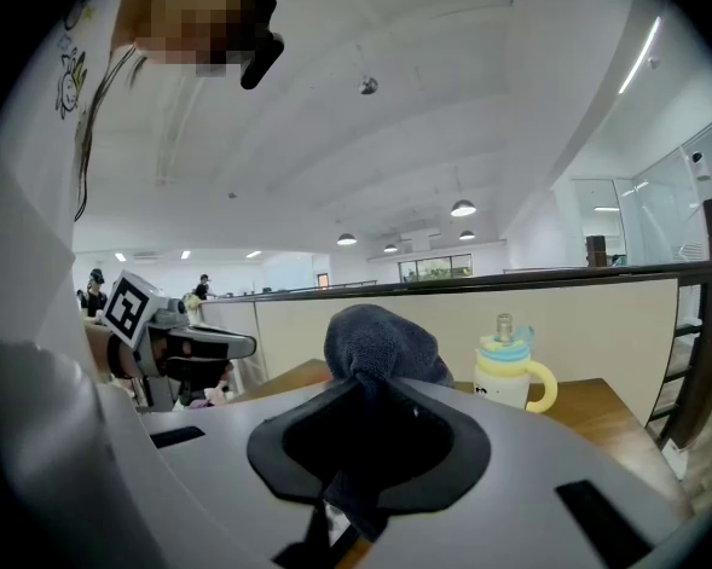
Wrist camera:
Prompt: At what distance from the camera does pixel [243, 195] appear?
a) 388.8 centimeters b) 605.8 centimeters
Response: a

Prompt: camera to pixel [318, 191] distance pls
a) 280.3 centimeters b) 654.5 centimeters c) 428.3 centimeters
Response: c

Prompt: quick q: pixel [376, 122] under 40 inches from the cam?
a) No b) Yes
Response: a

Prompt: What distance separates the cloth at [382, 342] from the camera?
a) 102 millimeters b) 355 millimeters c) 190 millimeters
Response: a

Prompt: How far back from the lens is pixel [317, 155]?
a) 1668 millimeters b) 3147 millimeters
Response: b

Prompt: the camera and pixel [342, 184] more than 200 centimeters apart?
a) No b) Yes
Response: b

